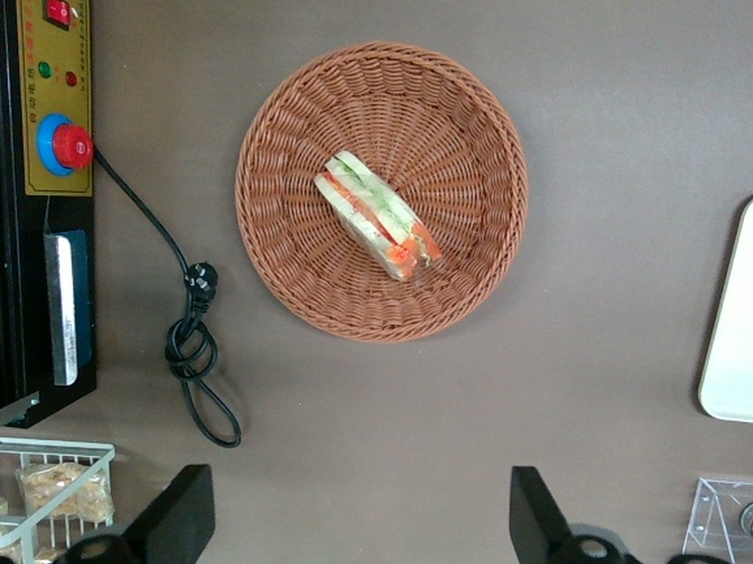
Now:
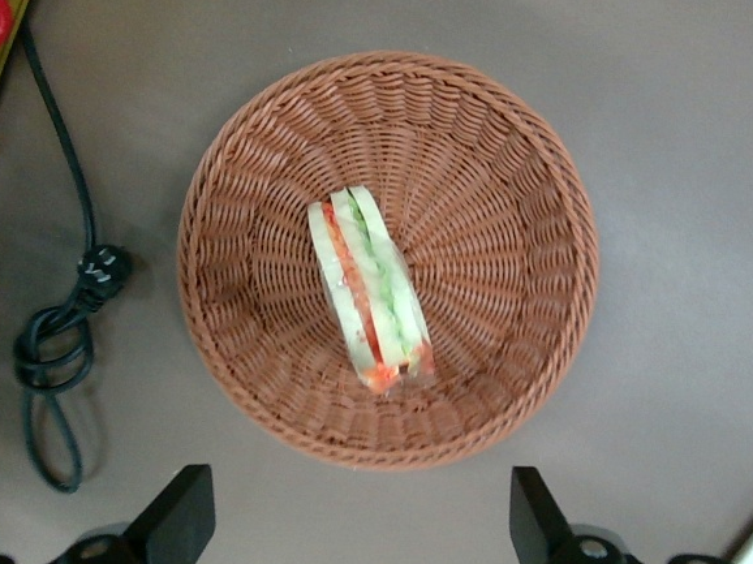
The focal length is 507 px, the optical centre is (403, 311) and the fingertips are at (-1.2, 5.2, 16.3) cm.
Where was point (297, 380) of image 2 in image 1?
[354, 301]
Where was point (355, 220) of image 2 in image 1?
[345, 172]
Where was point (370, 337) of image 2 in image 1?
[383, 232]
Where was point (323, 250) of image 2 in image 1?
[334, 199]
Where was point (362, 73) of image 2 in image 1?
[312, 76]
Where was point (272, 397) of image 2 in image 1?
[342, 315]
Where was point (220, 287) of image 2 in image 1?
[279, 256]
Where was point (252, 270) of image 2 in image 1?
[294, 239]
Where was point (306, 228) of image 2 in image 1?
[318, 195]
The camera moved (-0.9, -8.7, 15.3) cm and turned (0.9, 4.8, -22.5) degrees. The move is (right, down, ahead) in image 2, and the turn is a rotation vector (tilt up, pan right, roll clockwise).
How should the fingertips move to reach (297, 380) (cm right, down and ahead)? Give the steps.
Match in image 1: (354, 301)
Lens distortion: small
Without the rotation = (354, 301) rotated by (-0.9, -4.8, 22.5) degrees = (318, 282)
Shift in y = 282 - 380 = -98 px
Pixels from centre = 282 - 311 = -29 px
Depth = (focal length × move down - pixels from centre × move ahead) / shift = (507 × (-8.7) - (-29) × 15.3) / (-98) = (-4410.9 - (-443.7)) / (-98) = -3967.2 / (-98) = 40.5 cm
Right of the camera = (x - centre x) × depth / focal length = (297 - 403) × 40.5 / 507 = -8.5 cm
Down from the camera = (y - centre y) × depth / focal length = (380 - 311) × 40.5 / 507 = 5.5 cm
From the fingertips = (right, down, depth) - fingertips = (-8.5, 5.5, 40.5) - (-1.2, 5.2, 16.3) = (-7.3, 0.3, 24.2) cm
Between the fingers? no
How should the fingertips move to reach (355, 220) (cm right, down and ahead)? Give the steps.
Match in image 1: (345, 172)
Lens distortion: small
Without the rotation = (345, 172) rotated by (-0.9, -4.8, 22.5) degrees = (360, 159)
Shift in y = 159 - 220 = -61 px
Pixels from centre = 159 - 311 = -152 px
Depth = (focal length × move down - pixels from centre × move ahead) / shift = (507 × (-8.7) - (-152) × 15.3) / (-61) = (-4410.9 - (-2325.6)) / (-61) = -2085.3 / (-61) = 34.2 cm
Right of the camera = (x - centre x) × depth / focal length = (355 - 403) × 34.2 / 507 = -3.2 cm
Down from the camera = (y - centre y) × depth / focal length = (220 - 311) × 34.2 / 507 = -6.1 cm
From the fingertips = (right, down, depth) - fingertips = (-3.2, -6.1, 34.2) - (-1.2, 5.2, 16.3) = (-2.0, -11.3, 17.9) cm
Between the fingers? no
